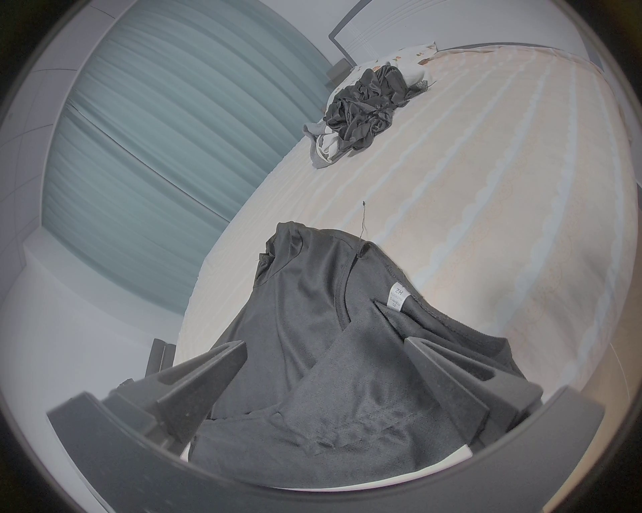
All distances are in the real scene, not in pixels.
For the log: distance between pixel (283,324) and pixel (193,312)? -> About 898 mm.
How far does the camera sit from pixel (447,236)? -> About 150 mm.
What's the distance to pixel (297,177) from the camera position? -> About 587 mm.
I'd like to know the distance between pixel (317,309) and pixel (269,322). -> About 104 mm.
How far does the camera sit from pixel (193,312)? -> About 811 mm.
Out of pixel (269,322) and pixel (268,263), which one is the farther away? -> Pixel (268,263).
